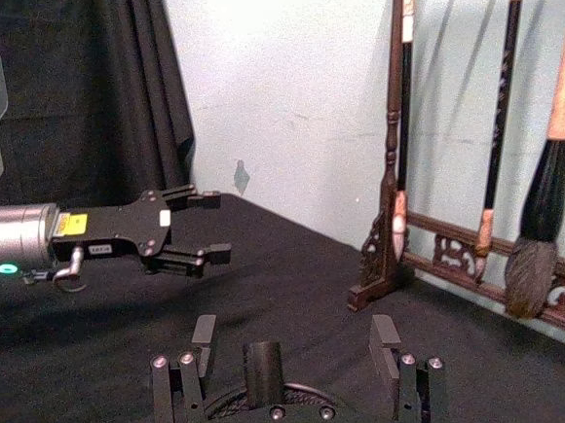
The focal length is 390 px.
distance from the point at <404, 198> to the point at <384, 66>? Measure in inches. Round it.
7 in
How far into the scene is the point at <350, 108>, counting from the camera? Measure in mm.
513 mm
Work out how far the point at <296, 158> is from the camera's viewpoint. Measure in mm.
637 mm
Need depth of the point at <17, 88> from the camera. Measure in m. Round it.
0.77 m
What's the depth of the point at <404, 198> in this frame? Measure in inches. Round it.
15 in
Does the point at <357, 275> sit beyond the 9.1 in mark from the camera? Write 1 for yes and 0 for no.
1
